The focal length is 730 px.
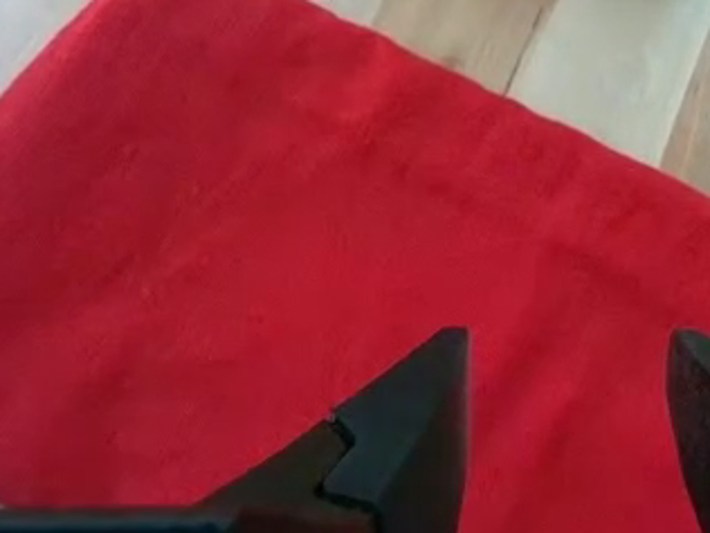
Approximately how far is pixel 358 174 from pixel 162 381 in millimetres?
66

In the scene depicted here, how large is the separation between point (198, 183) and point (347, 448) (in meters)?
0.124

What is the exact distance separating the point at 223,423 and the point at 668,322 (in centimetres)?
11.3

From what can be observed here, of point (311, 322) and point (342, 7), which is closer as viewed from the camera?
point (311, 322)

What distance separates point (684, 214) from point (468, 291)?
0.209ft

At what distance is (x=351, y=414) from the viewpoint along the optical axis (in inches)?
3.09

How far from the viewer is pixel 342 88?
0.622 feet

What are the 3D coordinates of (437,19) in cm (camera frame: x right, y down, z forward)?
(2.3, -7.0, 20.3)

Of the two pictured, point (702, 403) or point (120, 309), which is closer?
point (702, 403)

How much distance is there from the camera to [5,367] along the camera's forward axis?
0.568 feet

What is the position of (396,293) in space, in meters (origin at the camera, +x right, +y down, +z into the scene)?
(0.011, 0.007, 0.182)

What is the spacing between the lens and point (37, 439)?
0.173 metres

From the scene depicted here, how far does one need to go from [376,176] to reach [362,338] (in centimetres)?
4.1

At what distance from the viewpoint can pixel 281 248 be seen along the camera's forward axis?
18.3 cm

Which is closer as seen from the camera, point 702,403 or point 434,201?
point 702,403

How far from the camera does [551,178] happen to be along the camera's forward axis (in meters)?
0.187

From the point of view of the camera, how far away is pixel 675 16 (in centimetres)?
20.4

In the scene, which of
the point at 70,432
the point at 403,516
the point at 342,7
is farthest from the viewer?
the point at 342,7

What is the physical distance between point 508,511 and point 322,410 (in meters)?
0.051

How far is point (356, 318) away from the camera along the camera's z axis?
18.1cm

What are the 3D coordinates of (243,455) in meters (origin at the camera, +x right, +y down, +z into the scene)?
(-0.024, 0.043, 0.177)

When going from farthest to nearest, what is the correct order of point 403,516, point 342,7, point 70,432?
1. point 342,7
2. point 70,432
3. point 403,516

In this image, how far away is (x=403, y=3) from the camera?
0.204 meters
